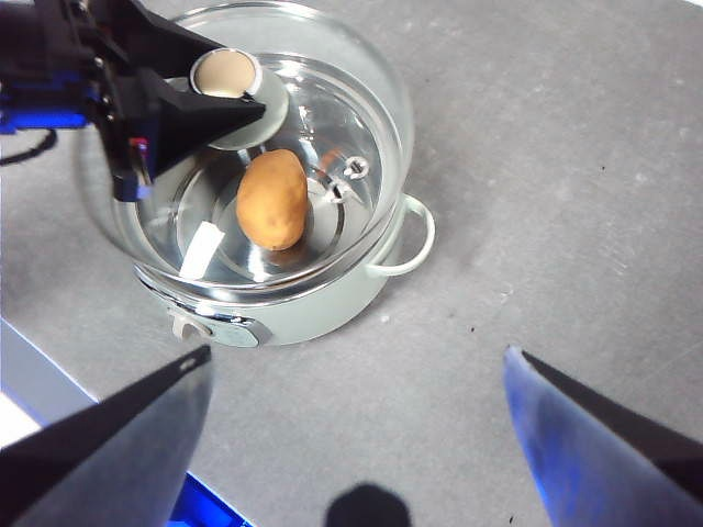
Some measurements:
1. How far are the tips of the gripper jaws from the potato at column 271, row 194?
Roughly 31.0 centimeters.
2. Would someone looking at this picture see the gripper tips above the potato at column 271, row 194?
No.
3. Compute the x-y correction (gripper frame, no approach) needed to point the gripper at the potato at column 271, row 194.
Left 7.5 centimeters, down 2.7 centimeters.
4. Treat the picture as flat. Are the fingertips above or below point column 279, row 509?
Above.
